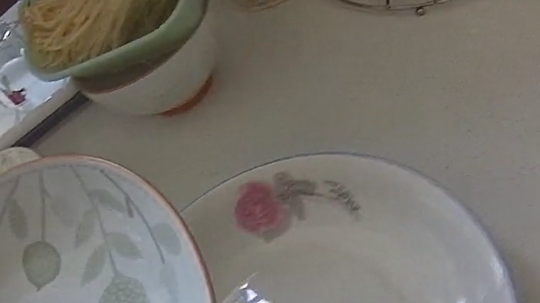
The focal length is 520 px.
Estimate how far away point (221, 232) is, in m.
0.28
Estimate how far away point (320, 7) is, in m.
0.37
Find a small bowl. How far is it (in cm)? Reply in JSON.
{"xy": [168, 87], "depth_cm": 33.7}
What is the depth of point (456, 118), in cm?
26.6
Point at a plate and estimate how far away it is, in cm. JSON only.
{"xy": [81, 262], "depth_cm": 19.7}
